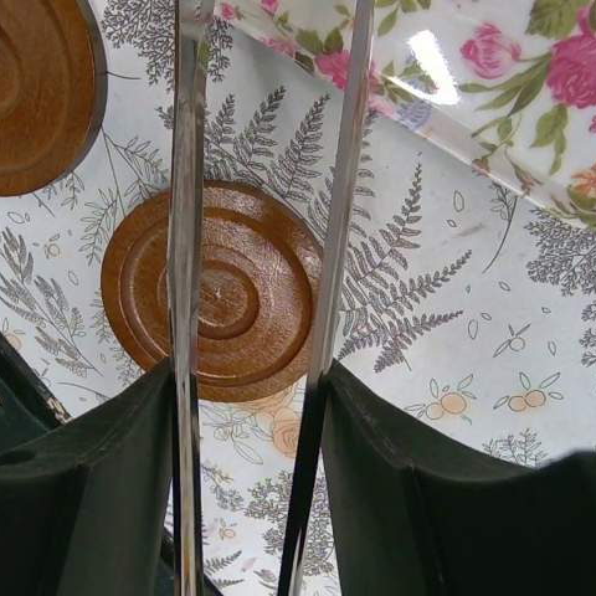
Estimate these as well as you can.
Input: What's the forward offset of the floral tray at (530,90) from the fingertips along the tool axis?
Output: 9 cm along the approach axis.
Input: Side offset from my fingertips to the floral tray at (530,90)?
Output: 10 cm right.
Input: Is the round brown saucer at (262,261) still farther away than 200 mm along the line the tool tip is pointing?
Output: no
